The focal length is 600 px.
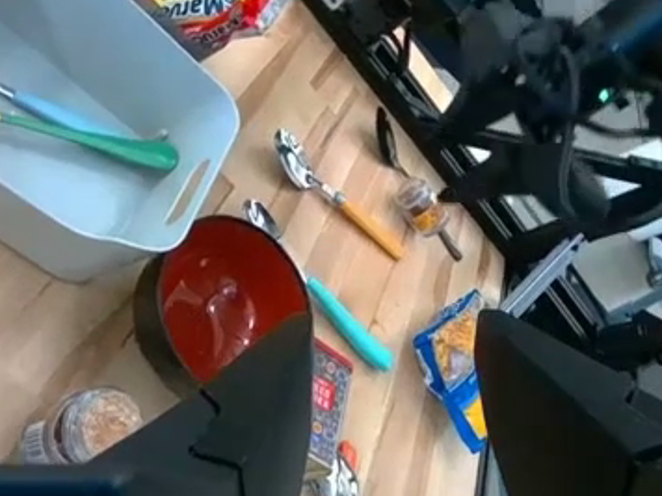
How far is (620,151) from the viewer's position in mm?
689

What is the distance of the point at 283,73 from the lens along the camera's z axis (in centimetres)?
58.1

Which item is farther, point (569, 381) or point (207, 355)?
point (207, 355)

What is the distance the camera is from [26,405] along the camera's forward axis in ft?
1.03

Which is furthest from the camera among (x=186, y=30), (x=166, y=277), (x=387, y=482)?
(x=387, y=482)

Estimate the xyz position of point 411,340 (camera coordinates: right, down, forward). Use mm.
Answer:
(78, 90, 586)

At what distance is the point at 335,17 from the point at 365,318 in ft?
1.11

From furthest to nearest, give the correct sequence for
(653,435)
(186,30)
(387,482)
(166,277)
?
(387,482) → (186,30) → (166,277) → (653,435)

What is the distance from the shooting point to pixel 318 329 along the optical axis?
49.2 centimetres

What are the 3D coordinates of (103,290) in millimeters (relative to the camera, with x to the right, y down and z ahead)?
(-137, 26, 365)

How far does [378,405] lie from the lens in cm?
51.4

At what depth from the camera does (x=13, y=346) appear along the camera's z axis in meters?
0.32

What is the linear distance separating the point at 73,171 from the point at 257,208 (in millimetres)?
137

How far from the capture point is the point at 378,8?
64.0 centimetres

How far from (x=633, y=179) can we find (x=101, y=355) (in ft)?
1.98

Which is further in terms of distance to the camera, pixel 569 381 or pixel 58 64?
pixel 58 64

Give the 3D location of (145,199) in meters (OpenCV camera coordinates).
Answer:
(-0.123, -0.032, 0.403)

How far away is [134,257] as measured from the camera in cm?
31.9

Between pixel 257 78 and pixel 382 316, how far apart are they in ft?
0.81

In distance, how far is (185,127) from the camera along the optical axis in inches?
15.87

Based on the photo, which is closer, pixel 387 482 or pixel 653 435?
pixel 653 435

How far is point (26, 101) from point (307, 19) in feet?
1.20

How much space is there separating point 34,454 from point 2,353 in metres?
0.06
